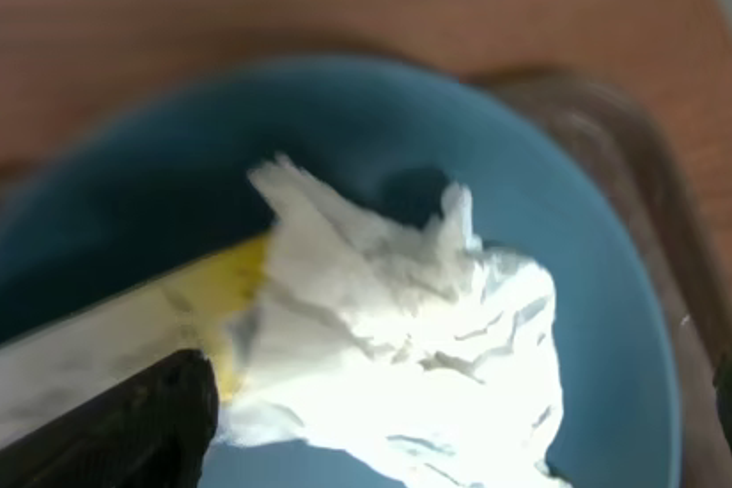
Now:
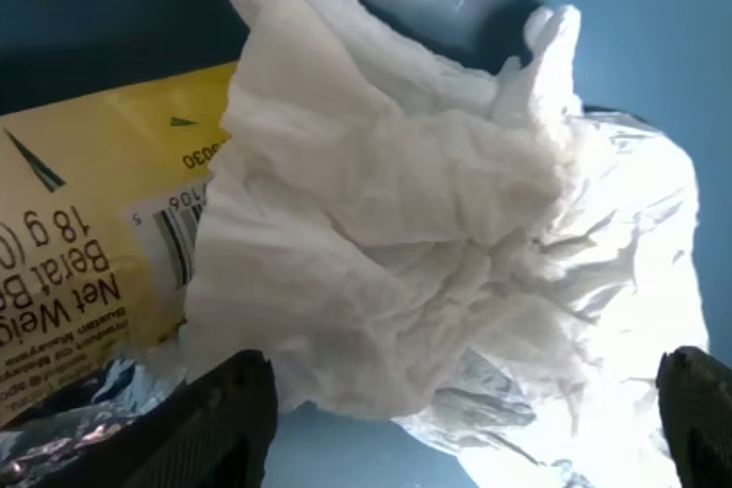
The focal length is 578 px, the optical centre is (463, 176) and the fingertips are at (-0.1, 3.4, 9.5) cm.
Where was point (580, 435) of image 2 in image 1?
[486, 464]
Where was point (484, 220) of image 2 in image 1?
[416, 320]
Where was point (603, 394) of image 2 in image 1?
[499, 435]
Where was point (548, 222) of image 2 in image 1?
[458, 320]
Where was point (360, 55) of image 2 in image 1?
[339, 225]
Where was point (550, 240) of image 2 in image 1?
[462, 333]
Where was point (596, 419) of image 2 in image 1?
[495, 452]
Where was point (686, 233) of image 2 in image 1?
[547, 324]
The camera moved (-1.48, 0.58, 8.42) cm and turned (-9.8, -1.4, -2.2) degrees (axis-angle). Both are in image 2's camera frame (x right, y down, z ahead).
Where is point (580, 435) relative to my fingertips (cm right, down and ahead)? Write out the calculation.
Match in image 1: (486, 464)
Lens distortion: small
Corrected for the turn = (486, 464) rotated by (9.8, 1.4, 2.2) degrees = (490, 350)
Parallax in x = 490 - 580 = -90 px
Pixels from centre = 490 - 463 = 27 px
Depth = (focal length * move right - pixels from centre * move ahead) / parallax = (578 * (-1.48) - 27 * 8.42) / (-90) = (-855.44 - 227.34) / (-90) = -1082.78 / (-90) = 12.0 cm
Right of the camera = (x - centre x) * depth / focal length = (580 - 463) * 12.0 / 578 = 2.4 cm
Down from the camera = (y - centre y) * depth / focal length = (435 - 176) * 12.0 / 578 = 5.4 cm
Offset = (right, down, depth) - fingertips = (2.4, 5.4, 12.0) - (-0.1, 3.4, 9.5) = (2.5, 2.0, 2.5) cm
Would closing now pinch that exact spot? no
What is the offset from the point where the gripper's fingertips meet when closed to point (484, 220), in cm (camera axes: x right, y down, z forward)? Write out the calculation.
Match in image 1: (416, 320)
Lens distortion: small
Corrected for the turn = (416, 320) rotated by (9.8, 1.4, 2.2) degrees = (428, 217)
Parallax in x = 428 - 484 = -56 px
Pixels from centre = 428 - 463 = -35 px
Depth = (focal length * move right - pixels from centre * move ahead) / parallax = (578 * (-1.48) - (-35) * 8.42) / (-56) = (-855.44 - (-294.7)) / (-56) = -560.74 / (-56) = 10.0 cm
Right of the camera = (x - centre x) * depth / focal length = (484 - 463) * 10.0 / 578 = 0.4 cm
Down from the camera = (y - centre y) * depth / focal length = (220 - 176) * 10.0 / 578 = 0.8 cm
Offset = (right, down, depth) - fingertips = (0.4, 0.8, 10.0) - (-0.1, 3.4, 9.5) = (0.5, -2.6, 0.5) cm
Would closing now pinch that exact spot? no
